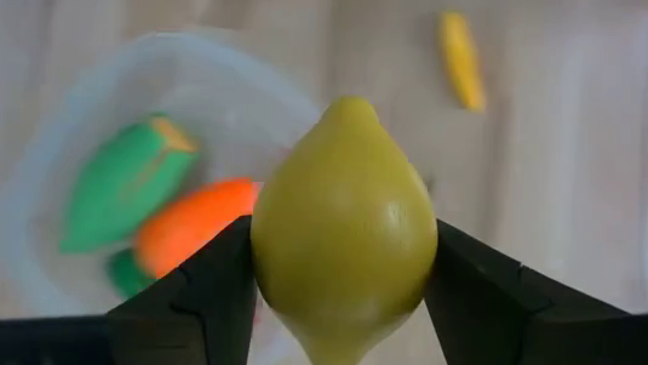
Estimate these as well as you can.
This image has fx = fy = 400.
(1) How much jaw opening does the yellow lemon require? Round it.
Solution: 0.04 m
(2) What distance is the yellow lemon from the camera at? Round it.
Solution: 0.07 m
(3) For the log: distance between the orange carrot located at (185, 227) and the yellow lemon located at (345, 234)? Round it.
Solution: 0.15 m
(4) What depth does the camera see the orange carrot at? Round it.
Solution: 0.21 m
